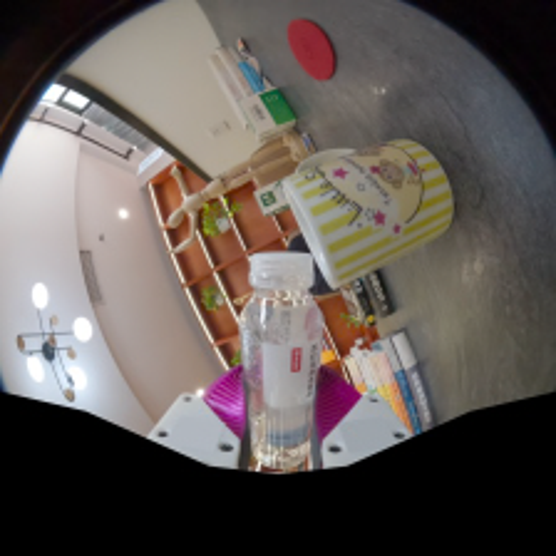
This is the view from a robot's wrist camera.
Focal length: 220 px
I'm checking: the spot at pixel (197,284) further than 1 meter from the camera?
Yes.
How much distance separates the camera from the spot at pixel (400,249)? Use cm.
About 11.1 centimeters.
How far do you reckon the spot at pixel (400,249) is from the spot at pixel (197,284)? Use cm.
Best guess: 275.2 centimeters.
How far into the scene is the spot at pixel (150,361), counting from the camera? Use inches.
64.7 inches or so.
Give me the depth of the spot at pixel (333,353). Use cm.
It's roughly 246.6 centimeters from the lens.
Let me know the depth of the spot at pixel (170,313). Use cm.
Approximately 222.7 centimeters.
